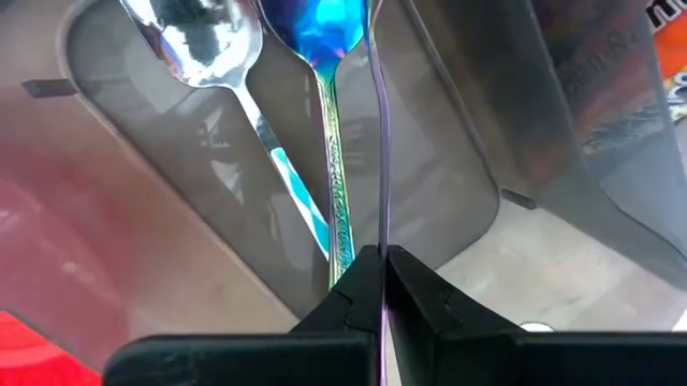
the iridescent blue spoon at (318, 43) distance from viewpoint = 11.6 centimetres
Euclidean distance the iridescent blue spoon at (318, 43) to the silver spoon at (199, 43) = 4.1 centimetres
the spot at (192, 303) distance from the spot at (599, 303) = 24.7 centimetres
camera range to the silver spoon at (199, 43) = 11.7 centimetres
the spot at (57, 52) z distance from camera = 11.5 centimetres
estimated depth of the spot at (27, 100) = 11.7 centimetres
